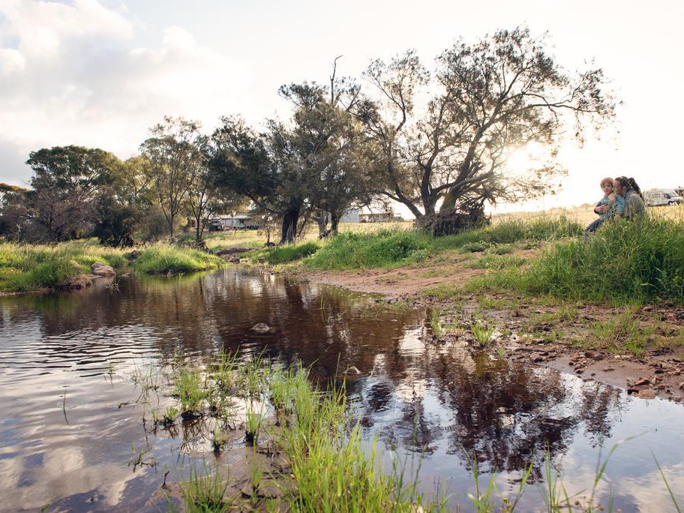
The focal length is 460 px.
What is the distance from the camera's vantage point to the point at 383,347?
656 cm

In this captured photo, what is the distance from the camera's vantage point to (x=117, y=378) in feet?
18.7

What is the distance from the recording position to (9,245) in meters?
22.9

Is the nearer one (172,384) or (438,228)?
(172,384)

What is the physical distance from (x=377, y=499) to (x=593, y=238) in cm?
802

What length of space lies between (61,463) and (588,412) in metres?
4.27

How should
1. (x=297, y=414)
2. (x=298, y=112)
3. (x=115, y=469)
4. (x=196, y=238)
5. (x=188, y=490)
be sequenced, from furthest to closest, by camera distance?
(x=196, y=238)
(x=298, y=112)
(x=297, y=414)
(x=115, y=469)
(x=188, y=490)

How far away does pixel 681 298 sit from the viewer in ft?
22.6

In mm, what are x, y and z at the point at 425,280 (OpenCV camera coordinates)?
(2272, 660, 12593)

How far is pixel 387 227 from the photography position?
25.5 meters

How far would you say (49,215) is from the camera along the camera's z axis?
3200cm

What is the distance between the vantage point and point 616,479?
2980 mm

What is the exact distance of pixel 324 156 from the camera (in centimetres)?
3032

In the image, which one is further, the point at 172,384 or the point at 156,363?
the point at 156,363

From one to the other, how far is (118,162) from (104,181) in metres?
3.10

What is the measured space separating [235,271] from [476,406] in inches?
840

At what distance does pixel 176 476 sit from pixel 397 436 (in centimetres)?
168

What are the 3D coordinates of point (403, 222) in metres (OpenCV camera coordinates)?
(3.99, -2.20, 29.86)

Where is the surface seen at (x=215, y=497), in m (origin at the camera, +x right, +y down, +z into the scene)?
(-0.72, 1.38, 2.65)

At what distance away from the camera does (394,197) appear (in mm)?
29541

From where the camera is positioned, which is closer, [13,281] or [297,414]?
[297,414]

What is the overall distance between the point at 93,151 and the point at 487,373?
188 feet

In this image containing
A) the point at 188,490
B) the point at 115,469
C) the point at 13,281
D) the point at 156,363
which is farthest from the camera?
the point at 13,281
